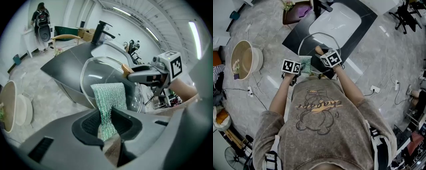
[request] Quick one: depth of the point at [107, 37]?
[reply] ~3.169 metres.
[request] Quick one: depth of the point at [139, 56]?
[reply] ~4.080 metres.
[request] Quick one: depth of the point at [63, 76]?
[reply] ~0.127 metres.
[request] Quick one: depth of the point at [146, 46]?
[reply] ~3.127 metres.
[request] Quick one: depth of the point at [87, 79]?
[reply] ~0.156 metres.
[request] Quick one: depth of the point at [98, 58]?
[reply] ~0.233 metres.
